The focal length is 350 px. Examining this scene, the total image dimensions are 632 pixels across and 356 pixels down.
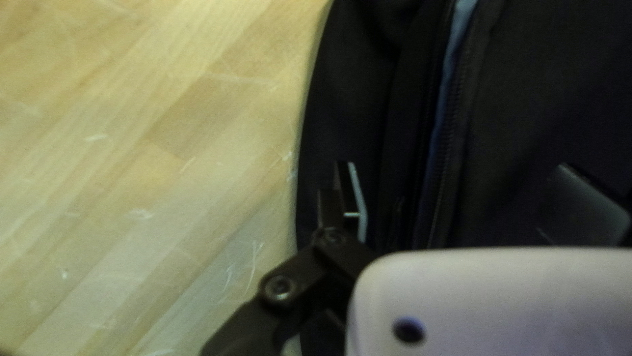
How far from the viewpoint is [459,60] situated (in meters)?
0.165

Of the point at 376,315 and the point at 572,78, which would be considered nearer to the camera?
the point at 376,315

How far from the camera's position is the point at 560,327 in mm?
64

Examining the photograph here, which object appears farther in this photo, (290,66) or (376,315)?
(290,66)

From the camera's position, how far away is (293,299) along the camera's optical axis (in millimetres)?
99

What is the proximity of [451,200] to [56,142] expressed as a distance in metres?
0.183

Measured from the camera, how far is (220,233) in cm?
20.6

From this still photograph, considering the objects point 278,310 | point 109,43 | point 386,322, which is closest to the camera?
point 386,322

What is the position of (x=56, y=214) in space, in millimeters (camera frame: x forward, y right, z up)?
(152, -111, -19)

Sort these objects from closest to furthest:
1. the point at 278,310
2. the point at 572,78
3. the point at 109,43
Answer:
the point at 278,310 → the point at 109,43 → the point at 572,78

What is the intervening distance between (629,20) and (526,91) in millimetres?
58

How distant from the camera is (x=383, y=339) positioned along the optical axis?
0.224 ft

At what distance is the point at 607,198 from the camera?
0.403 feet

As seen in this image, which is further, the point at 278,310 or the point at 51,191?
the point at 51,191

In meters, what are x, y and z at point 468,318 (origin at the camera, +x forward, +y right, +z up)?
(0.069, 0.032, -0.029)

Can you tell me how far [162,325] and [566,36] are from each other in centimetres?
26.9

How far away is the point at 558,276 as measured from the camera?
80mm

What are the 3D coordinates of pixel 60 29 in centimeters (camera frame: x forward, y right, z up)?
(12.7, -9.1, 5.2)

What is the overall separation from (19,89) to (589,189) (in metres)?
0.216

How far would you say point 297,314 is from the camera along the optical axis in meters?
0.101

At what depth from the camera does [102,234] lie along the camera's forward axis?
16.7 centimetres

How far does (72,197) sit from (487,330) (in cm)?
16.5

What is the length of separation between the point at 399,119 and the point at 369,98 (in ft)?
0.067
